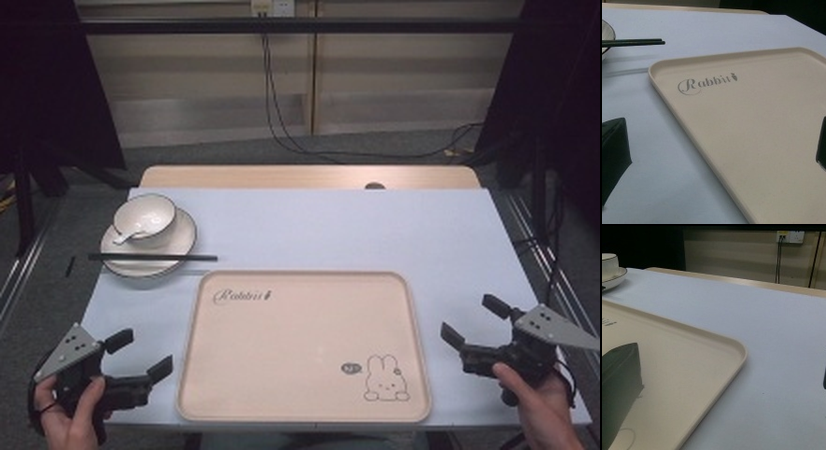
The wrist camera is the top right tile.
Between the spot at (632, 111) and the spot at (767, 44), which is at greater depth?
The spot at (767, 44)
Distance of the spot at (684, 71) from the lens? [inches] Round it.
11 in
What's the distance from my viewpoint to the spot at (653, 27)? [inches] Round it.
14 in
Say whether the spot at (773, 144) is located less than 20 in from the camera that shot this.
Yes
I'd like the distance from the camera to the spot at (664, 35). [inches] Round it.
14 in
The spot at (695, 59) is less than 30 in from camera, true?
Yes
